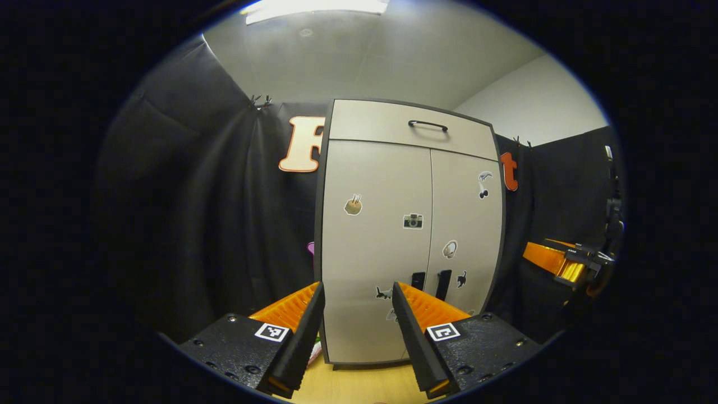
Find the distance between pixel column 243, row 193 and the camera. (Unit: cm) 66.3 centimeters from the camera.
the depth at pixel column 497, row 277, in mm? Roughly 518 millimeters from the viewpoint.
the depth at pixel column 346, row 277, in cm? Estimated at 37.0 centimeters.
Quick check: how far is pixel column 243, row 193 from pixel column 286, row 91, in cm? I get 72.4 centimeters.
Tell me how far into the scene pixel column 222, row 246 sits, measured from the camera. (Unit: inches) Roughly 19.8 inches.
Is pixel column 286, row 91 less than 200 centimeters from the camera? Yep
